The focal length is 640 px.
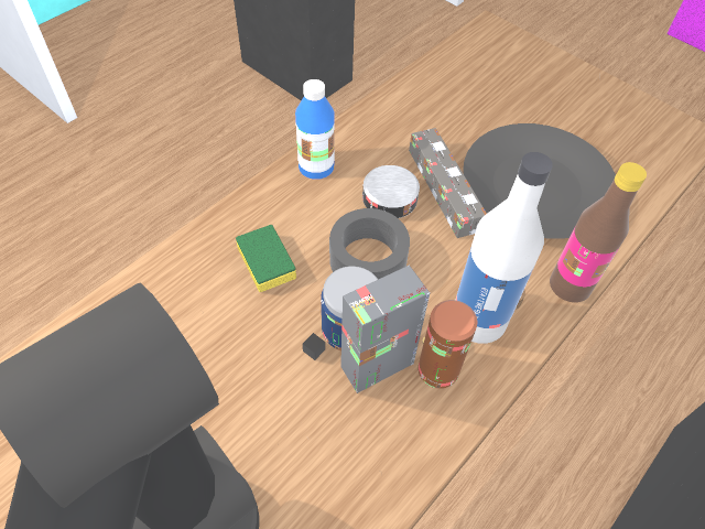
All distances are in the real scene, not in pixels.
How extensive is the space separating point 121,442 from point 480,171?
76.2 centimetres

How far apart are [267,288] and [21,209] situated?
151.0cm

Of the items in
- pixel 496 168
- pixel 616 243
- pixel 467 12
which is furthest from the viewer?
pixel 467 12

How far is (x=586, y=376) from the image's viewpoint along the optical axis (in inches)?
69.51

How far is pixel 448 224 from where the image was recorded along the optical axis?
96.3cm

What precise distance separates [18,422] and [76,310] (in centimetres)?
54.3

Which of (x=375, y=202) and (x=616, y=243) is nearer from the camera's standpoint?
(x=616, y=243)

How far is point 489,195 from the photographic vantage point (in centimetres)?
98.6

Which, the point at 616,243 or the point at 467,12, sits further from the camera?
the point at 467,12

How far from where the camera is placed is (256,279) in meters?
0.86

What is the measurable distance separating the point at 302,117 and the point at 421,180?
218 mm

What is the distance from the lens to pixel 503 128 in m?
1.05

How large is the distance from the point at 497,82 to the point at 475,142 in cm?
19.4

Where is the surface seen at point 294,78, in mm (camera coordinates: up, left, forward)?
(671, 208, 2318)

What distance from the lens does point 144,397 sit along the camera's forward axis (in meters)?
0.38

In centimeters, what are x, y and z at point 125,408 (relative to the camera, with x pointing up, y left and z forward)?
(-8.3, 13.1, 37.3)

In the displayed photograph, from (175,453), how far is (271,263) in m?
0.44

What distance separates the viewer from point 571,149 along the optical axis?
1.04 metres

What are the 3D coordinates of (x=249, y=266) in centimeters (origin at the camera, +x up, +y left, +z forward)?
(-0.2, 14.0, 87.7)

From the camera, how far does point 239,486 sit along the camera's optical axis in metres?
0.60

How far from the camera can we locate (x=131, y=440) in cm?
38.1

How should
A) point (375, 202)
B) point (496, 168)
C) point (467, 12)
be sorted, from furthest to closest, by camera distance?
1. point (467, 12)
2. point (496, 168)
3. point (375, 202)

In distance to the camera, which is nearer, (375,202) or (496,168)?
(375,202)
